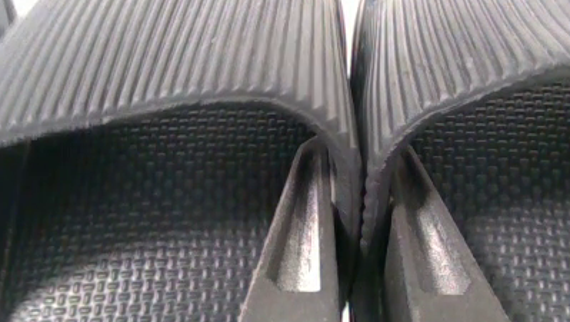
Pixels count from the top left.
From the black slippers seen at <195, 130> to the surface at <459, 198> it is 0.07 metres.
The camera sees the surface at <132, 156> at a depth of 0.12 metres.
The scene depth at the surface at <117, 139> is 0.13 metres.
